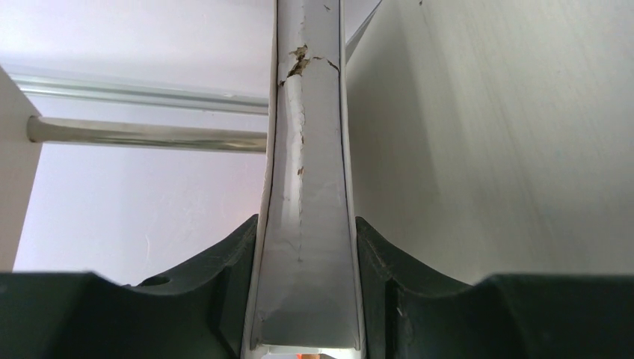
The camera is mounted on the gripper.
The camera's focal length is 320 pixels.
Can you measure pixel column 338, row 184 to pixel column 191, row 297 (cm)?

7.2

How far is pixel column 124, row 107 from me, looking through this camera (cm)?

62.8

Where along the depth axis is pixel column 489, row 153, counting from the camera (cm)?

13.3

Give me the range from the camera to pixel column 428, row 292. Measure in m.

0.064

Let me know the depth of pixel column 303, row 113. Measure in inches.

5.2

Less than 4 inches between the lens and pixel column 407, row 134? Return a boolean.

False

